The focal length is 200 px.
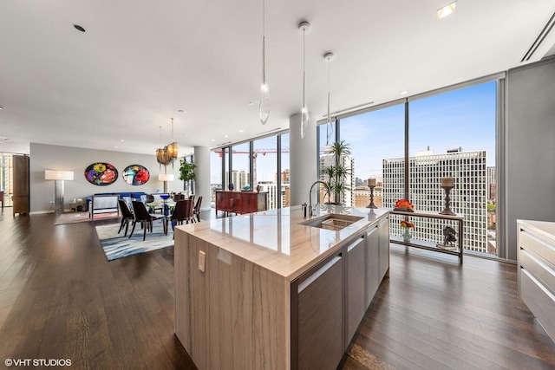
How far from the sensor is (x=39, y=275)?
257 cm

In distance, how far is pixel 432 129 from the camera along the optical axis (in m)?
3.62

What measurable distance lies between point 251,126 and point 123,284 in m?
4.57

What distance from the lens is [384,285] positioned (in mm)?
2348

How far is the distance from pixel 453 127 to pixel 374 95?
4.77ft

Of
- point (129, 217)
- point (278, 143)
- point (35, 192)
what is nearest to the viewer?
point (129, 217)

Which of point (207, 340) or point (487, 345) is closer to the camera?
point (207, 340)

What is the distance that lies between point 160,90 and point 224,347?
3.84 metres

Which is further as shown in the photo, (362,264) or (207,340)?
(362,264)

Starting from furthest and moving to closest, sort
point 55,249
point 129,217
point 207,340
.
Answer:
1. point 129,217
2. point 55,249
3. point 207,340

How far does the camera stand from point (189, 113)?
4.52 m

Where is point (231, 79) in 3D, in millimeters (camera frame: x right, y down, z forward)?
(-722, -1645, 3061)

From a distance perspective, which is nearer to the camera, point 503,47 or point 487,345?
point 487,345

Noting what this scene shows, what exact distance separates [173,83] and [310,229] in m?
3.21

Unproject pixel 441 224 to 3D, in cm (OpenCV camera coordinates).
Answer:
(283, 69, 339)

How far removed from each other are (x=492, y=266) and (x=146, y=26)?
17.2 feet

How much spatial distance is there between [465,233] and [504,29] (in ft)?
9.51

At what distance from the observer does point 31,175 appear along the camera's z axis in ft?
25.5

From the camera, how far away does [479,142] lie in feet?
10.6

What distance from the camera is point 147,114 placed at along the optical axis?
4.57 metres

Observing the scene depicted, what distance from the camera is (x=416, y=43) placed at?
7.49ft

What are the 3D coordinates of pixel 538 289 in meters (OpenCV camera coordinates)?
(2.08, 0.84, 1.57)

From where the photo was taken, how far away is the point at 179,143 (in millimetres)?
7812
